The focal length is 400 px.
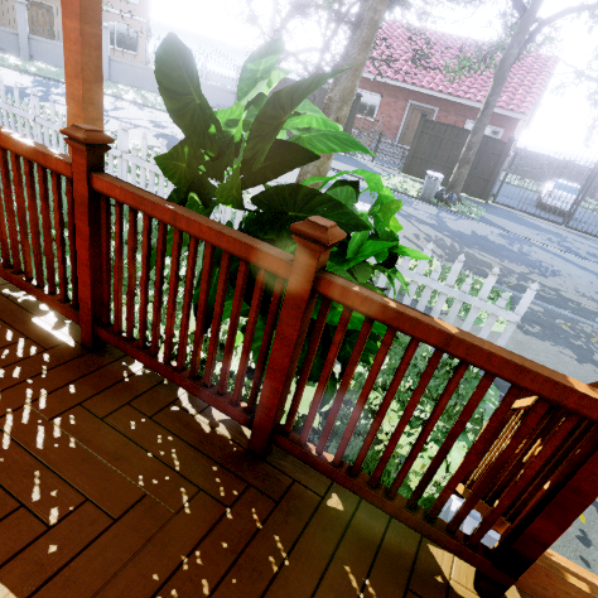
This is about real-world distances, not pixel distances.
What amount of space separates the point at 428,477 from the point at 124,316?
3230 millimetres

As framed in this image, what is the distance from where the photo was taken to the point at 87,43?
2.74m

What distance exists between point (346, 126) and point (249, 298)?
66.4 ft

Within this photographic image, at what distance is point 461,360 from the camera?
4.00 feet

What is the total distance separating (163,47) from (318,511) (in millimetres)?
2090

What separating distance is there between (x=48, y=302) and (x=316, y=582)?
1928mm

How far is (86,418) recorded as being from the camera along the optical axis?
1.76 metres

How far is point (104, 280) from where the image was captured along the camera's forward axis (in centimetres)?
196

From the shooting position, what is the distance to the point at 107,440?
1.68 metres

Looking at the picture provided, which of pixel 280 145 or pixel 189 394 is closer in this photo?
pixel 280 145

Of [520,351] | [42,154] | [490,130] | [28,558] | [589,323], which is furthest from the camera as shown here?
[490,130]

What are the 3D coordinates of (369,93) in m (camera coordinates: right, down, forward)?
(4.10, -11.77, 24.54)

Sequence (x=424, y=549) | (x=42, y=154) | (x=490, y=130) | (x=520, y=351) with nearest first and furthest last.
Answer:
(x=424, y=549), (x=42, y=154), (x=520, y=351), (x=490, y=130)

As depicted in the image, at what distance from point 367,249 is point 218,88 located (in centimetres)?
2610

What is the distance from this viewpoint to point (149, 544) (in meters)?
1.34

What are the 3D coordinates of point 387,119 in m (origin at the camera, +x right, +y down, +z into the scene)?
(5.19, -10.31, 24.39)

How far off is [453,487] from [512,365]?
54cm

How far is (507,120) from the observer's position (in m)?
21.6

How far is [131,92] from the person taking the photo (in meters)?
21.3

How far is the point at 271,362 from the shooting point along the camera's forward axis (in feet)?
5.16

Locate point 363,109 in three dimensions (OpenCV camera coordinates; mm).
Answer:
(3871, -11091, 24908)

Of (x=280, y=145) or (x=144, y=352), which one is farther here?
(x=144, y=352)

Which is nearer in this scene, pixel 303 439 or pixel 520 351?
pixel 303 439
